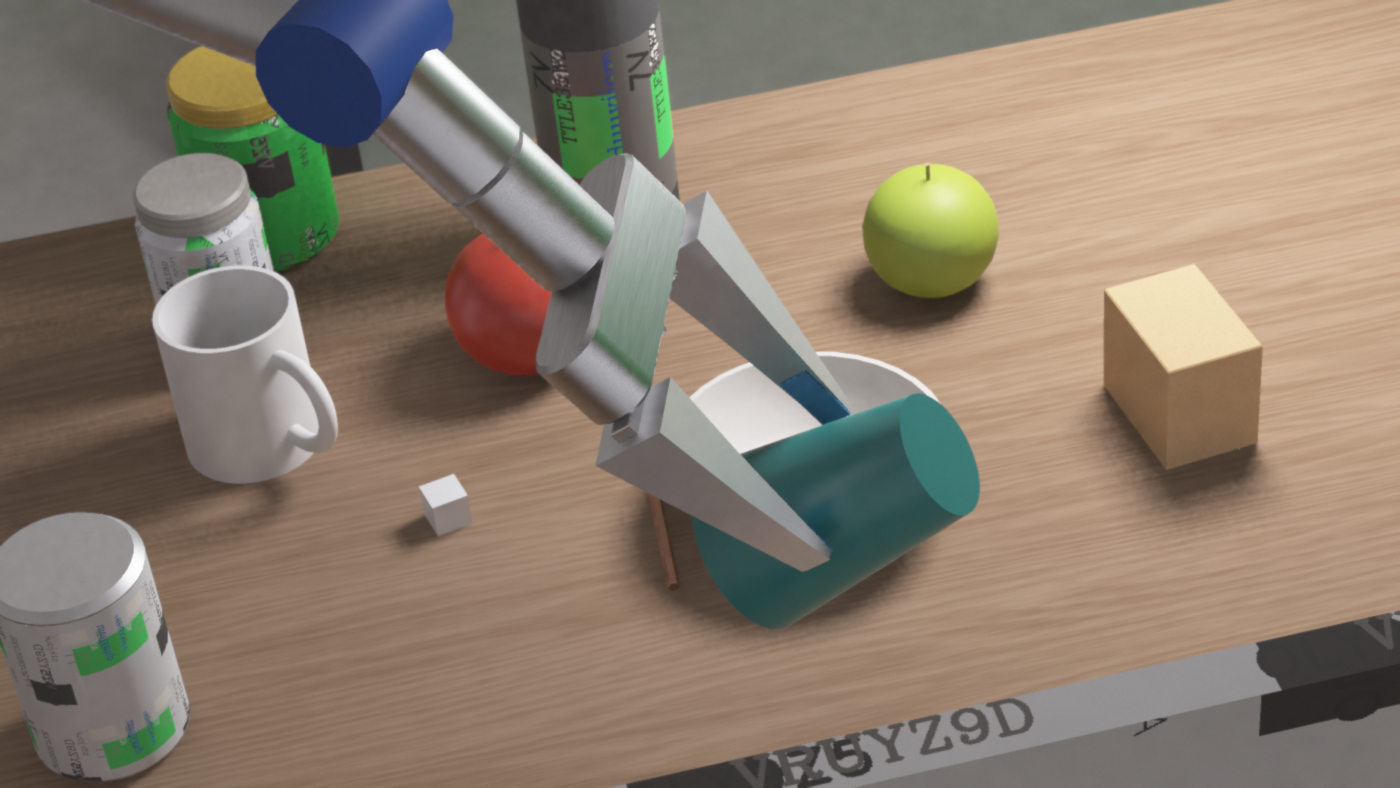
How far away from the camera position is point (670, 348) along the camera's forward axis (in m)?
1.523

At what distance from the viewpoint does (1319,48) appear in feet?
5.567

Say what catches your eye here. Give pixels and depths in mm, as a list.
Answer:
- box (1181,366): 1373 mm
- mug (244,386): 1426 mm

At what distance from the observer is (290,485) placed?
1461mm

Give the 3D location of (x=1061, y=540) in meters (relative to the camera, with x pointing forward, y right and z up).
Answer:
(1.378, 0.178, -0.072)

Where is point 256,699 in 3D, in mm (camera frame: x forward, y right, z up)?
(1340, -213, -146)

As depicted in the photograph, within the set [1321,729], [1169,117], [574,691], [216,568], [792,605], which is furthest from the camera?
[1169,117]

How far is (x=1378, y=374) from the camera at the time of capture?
1455mm

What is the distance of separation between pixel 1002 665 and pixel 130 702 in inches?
15.93

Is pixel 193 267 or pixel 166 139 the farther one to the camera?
pixel 166 139

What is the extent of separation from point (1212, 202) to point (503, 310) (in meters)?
0.416

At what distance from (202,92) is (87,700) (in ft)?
1.366

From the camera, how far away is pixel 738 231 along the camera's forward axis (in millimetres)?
1602

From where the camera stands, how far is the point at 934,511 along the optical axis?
3.827 feet

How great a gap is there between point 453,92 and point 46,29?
2592 mm

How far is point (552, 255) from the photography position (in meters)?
1.104

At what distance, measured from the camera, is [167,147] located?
3.297 meters
